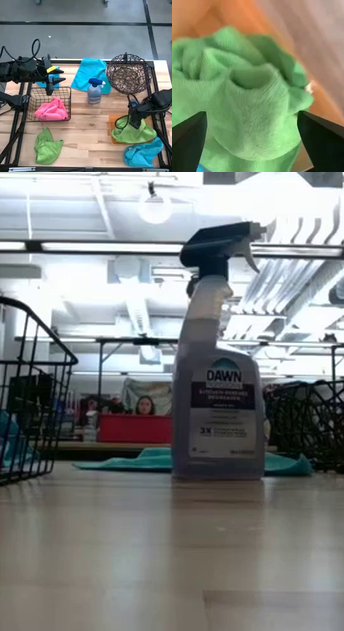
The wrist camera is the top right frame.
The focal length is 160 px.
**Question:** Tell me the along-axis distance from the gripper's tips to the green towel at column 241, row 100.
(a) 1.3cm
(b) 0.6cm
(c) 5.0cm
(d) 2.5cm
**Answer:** (c)

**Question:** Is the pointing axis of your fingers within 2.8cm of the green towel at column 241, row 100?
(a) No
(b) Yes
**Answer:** (b)

